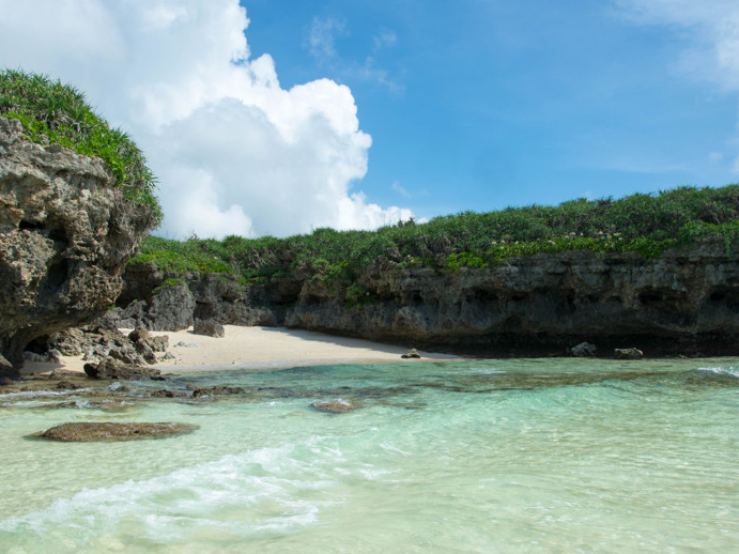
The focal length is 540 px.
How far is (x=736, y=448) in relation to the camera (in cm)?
556

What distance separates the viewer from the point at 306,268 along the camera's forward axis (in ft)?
102

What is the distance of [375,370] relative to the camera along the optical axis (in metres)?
17.6

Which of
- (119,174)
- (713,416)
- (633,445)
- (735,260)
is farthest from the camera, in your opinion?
(735,260)

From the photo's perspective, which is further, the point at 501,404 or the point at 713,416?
the point at 501,404

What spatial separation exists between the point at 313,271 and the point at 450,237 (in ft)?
27.8

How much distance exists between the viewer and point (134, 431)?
6888 mm

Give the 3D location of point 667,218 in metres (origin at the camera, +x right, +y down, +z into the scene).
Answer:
(12.64, -2.44, 22.82)

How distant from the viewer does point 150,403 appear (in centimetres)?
1001

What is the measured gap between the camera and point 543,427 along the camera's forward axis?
286 inches

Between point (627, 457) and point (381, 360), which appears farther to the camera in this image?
point (381, 360)

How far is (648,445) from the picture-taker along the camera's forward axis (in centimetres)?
589

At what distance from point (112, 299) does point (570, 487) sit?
13.8 meters

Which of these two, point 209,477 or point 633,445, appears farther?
point 633,445

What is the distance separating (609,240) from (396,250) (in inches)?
388

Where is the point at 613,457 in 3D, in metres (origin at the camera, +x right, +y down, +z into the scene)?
(2.49, 1.84, 5.38)

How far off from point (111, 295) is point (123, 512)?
1171 cm

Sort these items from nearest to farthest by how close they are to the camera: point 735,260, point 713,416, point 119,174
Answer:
point 713,416, point 119,174, point 735,260

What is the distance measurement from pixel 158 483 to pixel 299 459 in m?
1.51

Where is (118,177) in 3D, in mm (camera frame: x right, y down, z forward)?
(-6253, -2465, 13777)

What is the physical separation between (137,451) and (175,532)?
2.66 meters

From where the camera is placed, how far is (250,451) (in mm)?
5950

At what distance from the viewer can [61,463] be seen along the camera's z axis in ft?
17.5
